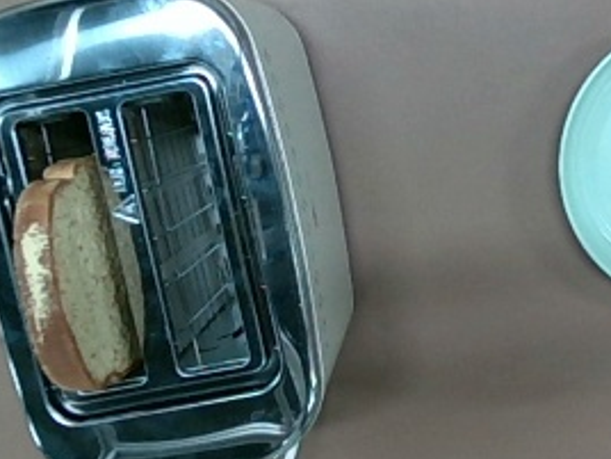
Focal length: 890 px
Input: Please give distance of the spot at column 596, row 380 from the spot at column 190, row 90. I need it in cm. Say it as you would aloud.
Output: Thirty-seven centimetres
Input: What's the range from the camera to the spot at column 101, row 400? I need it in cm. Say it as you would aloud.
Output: Forty-seven centimetres
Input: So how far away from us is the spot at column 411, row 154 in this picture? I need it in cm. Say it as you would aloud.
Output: Sixty-one centimetres
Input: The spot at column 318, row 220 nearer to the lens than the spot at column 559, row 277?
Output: Yes
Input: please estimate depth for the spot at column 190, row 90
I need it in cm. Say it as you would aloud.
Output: Forty-three centimetres
